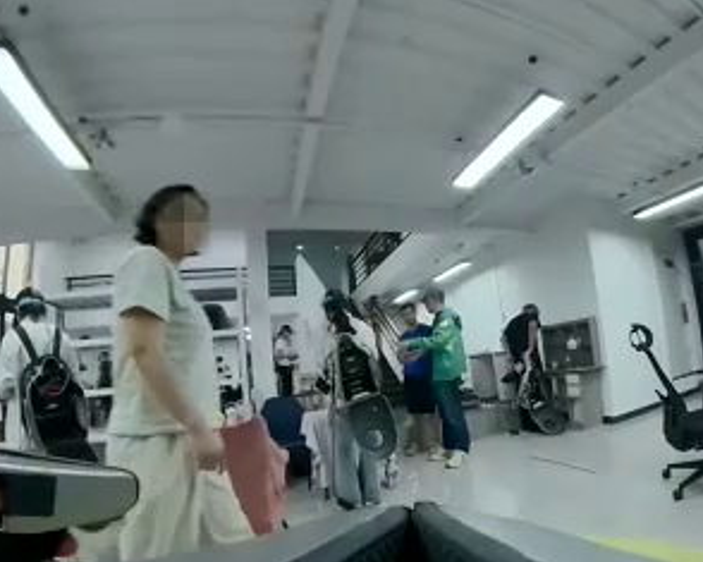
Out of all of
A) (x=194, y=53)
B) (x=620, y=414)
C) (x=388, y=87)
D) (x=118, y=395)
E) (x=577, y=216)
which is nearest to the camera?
(x=118, y=395)

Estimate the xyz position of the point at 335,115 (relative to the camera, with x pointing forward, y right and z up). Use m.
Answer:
(2.850, -0.147, 1.322)

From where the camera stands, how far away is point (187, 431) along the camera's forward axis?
975 mm

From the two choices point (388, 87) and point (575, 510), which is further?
point (388, 87)

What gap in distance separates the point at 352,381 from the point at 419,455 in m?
1.860

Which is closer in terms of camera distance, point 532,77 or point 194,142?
point 532,77

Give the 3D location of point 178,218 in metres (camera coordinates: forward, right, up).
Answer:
(1.194, -0.580, 0.214)

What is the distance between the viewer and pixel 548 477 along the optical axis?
2.324 metres

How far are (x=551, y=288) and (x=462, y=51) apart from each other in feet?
11.363

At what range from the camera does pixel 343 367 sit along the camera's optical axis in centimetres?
249.2

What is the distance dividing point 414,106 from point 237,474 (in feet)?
9.040

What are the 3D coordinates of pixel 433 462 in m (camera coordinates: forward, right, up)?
(3.319, 0.805, -1.848)

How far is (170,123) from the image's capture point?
2413mm

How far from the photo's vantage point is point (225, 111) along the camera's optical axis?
8.667 ft

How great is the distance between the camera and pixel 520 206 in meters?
4.579

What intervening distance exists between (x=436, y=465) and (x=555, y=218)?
3.595 meters

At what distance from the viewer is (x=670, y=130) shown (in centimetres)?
268.9

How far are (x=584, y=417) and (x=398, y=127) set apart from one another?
3.824 metres

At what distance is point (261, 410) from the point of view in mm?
3354

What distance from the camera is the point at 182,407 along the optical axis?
0.909m

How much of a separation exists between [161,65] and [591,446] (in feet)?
15.463

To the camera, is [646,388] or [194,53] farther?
[646,388]

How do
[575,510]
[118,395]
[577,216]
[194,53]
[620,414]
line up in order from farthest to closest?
[577,216] → [620,414] → [194,53] → [575,510] → [118,395]
